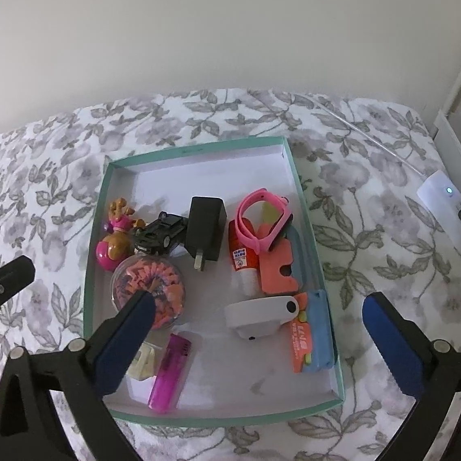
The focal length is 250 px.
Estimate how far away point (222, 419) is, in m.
0.159
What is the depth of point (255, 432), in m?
0.165
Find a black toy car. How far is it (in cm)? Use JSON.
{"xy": [161, 235], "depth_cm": 20.6}
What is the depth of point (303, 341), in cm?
18.2
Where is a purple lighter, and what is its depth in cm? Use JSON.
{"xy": [170, 373], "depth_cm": 18.2}
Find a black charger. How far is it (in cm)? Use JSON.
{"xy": [205, 231], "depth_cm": 21.9}
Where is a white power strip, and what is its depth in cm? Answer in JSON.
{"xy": [443, 196], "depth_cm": 25.2}
